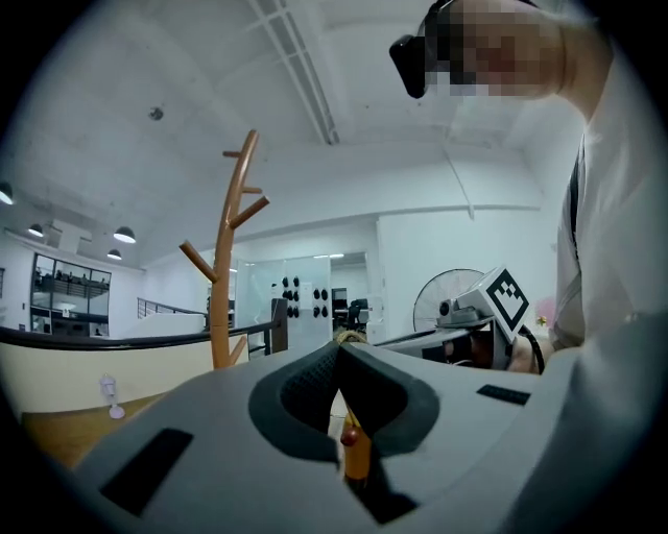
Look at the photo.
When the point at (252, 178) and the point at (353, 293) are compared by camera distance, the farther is the point at (353, 293).
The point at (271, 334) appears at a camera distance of 1.65 m.
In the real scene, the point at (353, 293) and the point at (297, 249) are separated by 2.56 m, point to point.
